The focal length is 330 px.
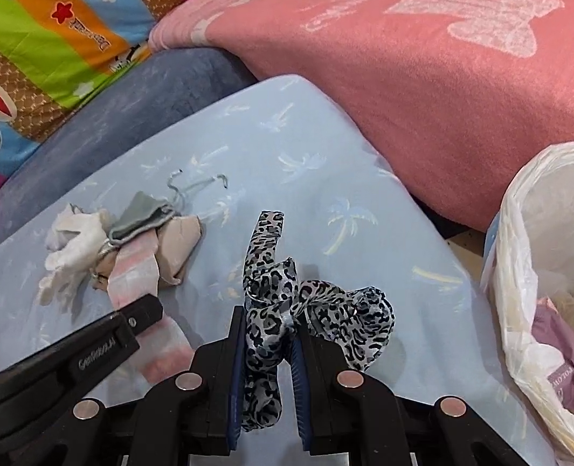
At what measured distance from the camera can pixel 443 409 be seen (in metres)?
0.065

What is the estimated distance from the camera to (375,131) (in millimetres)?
446

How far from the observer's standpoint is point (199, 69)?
25.57 inches

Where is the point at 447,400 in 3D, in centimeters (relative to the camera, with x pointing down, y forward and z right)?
(4.1, 6.8, 4.0)

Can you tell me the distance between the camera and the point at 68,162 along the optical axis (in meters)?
0.578

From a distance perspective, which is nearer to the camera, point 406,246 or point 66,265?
point 406,246

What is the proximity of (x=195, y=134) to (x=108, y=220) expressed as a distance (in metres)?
0.158

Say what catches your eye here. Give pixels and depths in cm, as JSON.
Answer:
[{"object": "leopard-print fabric ribbon", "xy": [294, 301], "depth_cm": 12.3}]

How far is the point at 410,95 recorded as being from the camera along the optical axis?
34.8 centimetres

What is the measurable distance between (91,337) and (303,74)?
0.485 metres

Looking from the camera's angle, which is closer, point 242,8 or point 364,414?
point 364,414

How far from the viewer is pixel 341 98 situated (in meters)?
0.454

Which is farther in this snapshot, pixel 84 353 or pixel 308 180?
pixel 308 180

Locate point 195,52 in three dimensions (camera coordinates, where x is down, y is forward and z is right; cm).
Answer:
(-42.8, 68.6, -21.0)

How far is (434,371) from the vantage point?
0.164 metres

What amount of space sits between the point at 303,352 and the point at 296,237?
0.549 feet

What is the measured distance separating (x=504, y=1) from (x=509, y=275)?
0.431m

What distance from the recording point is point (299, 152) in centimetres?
31.6
